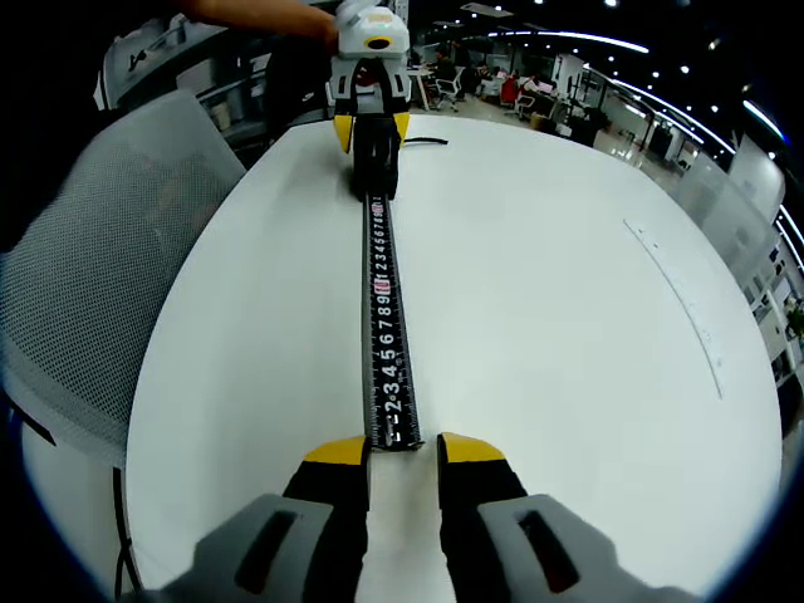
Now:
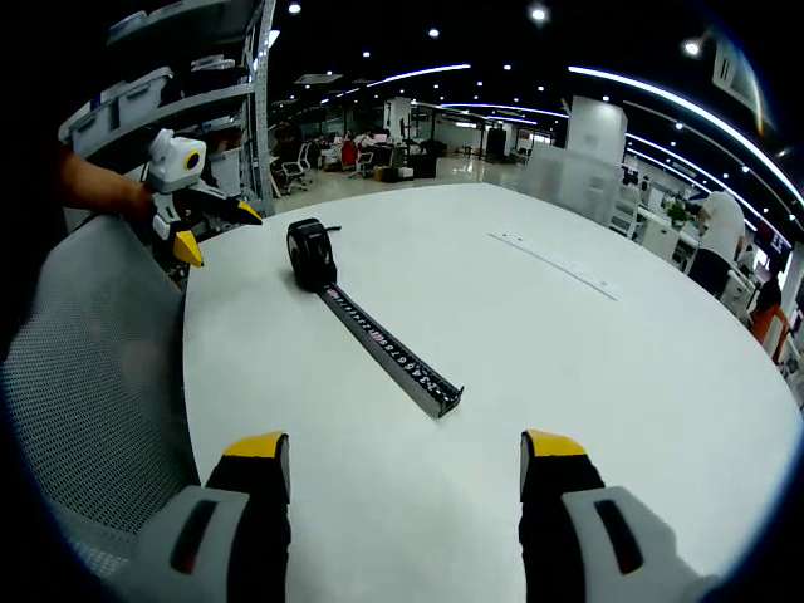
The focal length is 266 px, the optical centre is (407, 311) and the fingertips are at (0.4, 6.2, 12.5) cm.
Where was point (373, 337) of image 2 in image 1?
[376, 286]
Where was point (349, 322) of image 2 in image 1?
[366, 251]
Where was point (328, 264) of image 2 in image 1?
[388, 171]
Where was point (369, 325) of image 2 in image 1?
[386, 268]
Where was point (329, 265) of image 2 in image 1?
[389, 173]
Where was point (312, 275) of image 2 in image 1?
[363, 180]
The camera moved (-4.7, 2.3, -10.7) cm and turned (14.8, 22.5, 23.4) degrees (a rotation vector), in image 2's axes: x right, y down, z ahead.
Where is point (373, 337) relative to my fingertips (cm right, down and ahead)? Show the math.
Match in image 1: (376, 286)
Lens distortion: small
Without the rotation = (376, 286) rotated by (-14.8, -22.5, -23.4) degrees = (266, 396)
Disparity in x = 266 - 373 = -107 px
Pixels from centre = 266 - 407 = -141 px
Depth = (focal length · move right - pixels from centre · move ahead) / disparity = (266 · (-4.7) - (-141) · (-10.7)) / (-107) = (-1250.2 - 1508.7) / (-107) = -2758.9 / (-107) = 25.8 cm
Right of the camera = (x - centre x) · depth / focal length = (373 - 407) · 25.8 / 266 = -3.3 cm
Down from the camera = (y - centre y) · depth / focal length = (337 - 311) · 25.8 / 266 = 2.5 cm
Offset = (right, down, depth) - fingertips = (-3.3, 2.5, 25.8) - (0.4, 6.2, 12.5) = (-3.7, -3.7, 13.3) cm
Between the fingers? no
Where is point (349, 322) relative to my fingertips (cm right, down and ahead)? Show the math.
Match in image 1: (366, 251)
Lens distortion: small
Without the rotation = (366, 251) rotated by (-14.8, -22.5, -23.4) degrees = (240, 364)
Disparity in x = 240 - 349 = -109 px
Pixels from centre = 240 - 407 = -167 px
Depth = (focal length · move right - pixels from centre · move ahead) / disparity = (266 · (-4.7) - (-167) · (-10.7)) / (-109) = (-1250.2 - 1786.9) / (-109) = -3037.1 / (-109) = 27.9 cm
Right of the camera = (x - centre x) · depth / focal length = (349 - 407) · 27.9 / 266 = -6.1 cm
Down from the camera = (y - centre y) · depth / focal length = (322 - 311) · 27.9 / 266 = 1.2 cm
Offset = (right, down, depth) - fingertips = (-6.1, 1.2, 27.9) - (0.4, 6.2, 12.5) = (-6.5, -5.0, 15.4) cm
Between the fingers? no
